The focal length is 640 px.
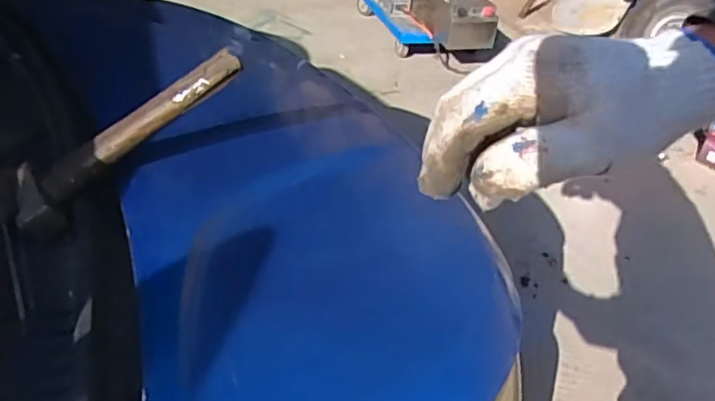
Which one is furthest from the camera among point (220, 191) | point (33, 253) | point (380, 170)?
point (380, 170)

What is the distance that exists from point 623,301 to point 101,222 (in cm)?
167.6

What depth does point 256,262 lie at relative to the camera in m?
0.612

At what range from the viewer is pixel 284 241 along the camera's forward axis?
65.3cm

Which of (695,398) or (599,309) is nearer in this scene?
(695,398)

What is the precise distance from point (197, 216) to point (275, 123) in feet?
0.855

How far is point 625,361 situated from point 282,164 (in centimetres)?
134.5

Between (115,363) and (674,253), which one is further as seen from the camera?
(674,253)

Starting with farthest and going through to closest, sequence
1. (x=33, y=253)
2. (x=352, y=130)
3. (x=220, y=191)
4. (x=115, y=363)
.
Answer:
(x=352, y=130) → (x=220, y=191) → (x=33, y=253) → (x=115, y=363)

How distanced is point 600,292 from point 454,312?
1.430 metres

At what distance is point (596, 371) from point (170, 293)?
142.4 cm

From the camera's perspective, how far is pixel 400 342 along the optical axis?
0.612 metres

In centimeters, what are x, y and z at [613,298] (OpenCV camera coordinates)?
(77.1, 29.6, 191.2)

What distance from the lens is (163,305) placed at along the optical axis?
52.1 centimetres

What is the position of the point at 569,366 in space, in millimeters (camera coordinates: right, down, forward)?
(555, 436, 1663)

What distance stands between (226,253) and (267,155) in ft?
0.595

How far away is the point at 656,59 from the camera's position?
1.034ft

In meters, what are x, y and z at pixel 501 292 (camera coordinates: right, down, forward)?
(0.158, 0.101, 0.698)

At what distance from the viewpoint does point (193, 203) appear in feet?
2.053

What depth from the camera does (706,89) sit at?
1.031 ft

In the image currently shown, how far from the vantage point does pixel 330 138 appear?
0.856 meters

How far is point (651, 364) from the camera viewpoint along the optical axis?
1713 mm
